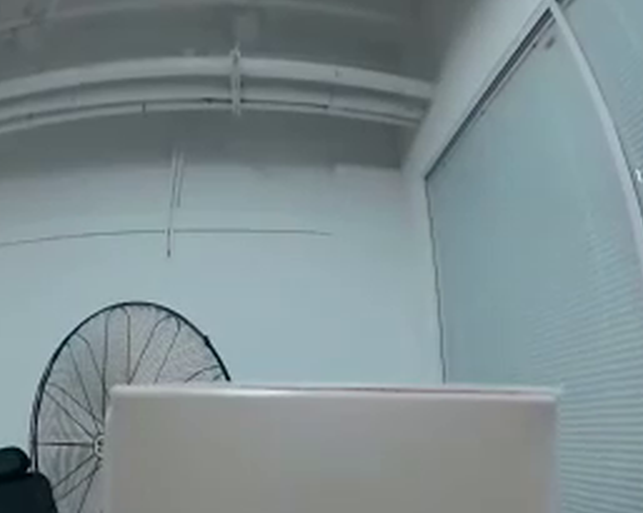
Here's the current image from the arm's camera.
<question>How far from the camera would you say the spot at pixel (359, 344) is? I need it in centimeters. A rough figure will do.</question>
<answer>approximately 198 centimeters</answer>
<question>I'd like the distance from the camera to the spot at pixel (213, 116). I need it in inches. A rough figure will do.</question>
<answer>approximately 102 inches</answer>
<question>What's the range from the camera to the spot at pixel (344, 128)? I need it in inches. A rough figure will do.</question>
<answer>approximately 107 inches</answer>
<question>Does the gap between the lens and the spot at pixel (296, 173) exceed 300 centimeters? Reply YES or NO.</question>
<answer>NO</answer>
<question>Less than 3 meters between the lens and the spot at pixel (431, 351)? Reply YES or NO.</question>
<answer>YES</answer>
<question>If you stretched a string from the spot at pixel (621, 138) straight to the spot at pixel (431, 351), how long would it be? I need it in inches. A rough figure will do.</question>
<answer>approximately 50 inches</answer>
